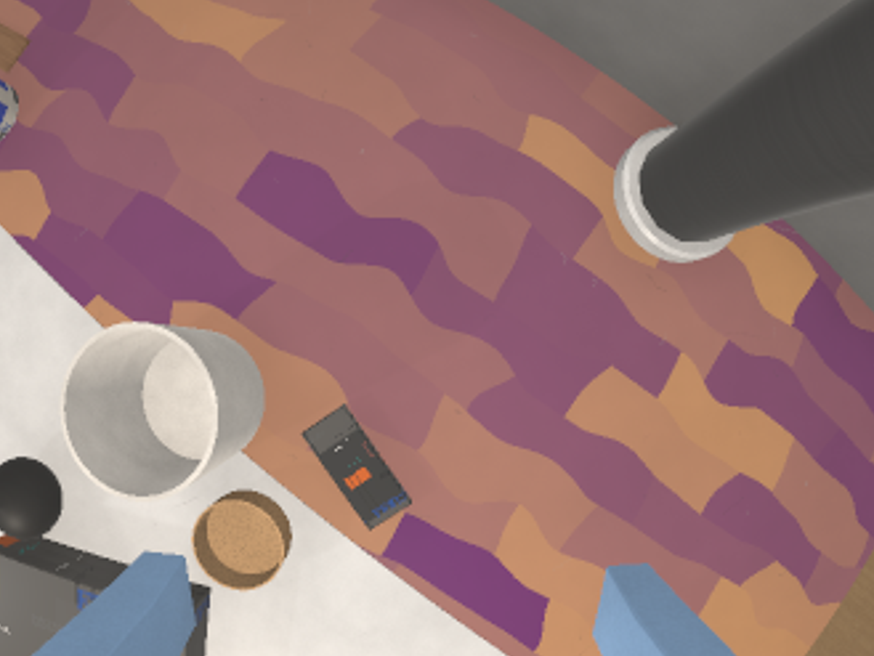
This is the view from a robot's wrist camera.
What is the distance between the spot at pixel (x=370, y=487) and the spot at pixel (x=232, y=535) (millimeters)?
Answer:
about 99 mm
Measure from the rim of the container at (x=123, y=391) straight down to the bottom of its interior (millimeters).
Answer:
about 96 mm
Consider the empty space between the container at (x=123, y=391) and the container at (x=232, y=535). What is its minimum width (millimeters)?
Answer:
about 21 mm
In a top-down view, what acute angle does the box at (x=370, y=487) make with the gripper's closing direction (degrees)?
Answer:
about 54 deg
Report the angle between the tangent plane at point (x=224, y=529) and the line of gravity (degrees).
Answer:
about 89 deg
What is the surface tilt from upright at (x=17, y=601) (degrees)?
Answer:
about 90 deg
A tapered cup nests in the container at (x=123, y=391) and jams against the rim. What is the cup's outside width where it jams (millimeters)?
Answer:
about 82 mm
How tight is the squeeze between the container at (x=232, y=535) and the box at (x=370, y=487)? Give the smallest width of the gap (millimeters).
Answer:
about 41 mm
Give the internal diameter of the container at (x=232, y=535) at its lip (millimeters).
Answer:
about 56 mm
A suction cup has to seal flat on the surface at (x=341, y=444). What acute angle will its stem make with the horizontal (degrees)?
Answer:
about 90 deg
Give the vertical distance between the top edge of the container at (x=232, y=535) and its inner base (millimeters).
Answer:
about 25 mm
